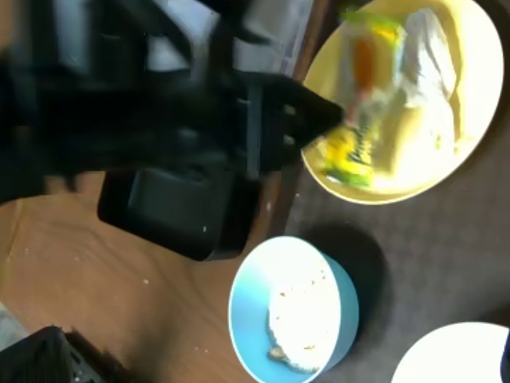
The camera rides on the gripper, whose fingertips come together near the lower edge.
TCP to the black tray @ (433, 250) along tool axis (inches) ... 8.8
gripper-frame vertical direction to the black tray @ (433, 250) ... down
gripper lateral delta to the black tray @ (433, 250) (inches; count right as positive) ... 4.5
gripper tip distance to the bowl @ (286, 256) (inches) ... 12.1
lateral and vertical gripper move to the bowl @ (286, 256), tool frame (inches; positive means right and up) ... 0.2, -5.6
